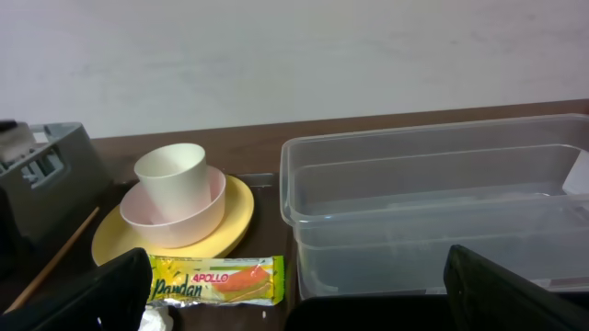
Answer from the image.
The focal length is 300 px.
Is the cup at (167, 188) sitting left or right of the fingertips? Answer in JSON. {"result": "left"}
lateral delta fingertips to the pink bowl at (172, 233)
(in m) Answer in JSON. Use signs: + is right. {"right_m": -0.126}
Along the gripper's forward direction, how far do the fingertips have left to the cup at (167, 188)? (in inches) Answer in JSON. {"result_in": 7.5}
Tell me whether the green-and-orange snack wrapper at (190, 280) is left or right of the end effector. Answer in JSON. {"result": "left"}
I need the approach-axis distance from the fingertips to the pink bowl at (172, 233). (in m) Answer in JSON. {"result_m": 0.181}
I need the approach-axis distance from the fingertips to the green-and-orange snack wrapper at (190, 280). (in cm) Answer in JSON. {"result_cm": 12.9}
